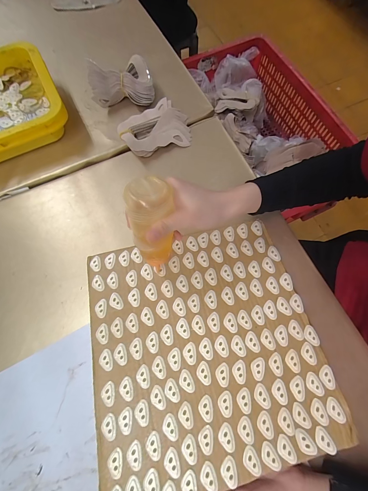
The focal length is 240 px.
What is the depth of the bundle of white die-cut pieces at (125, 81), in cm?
44.5
